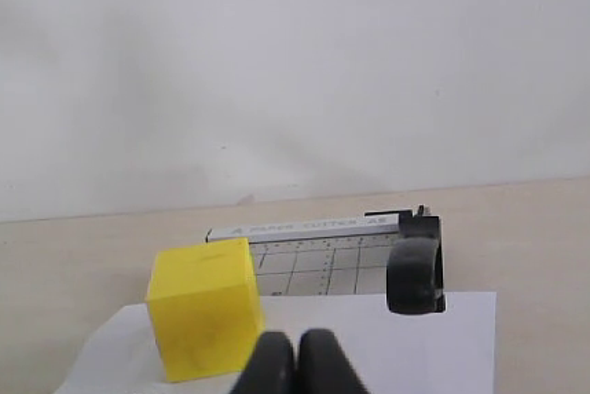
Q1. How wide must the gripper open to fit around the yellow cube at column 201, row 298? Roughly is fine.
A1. Roughly 0.06 m

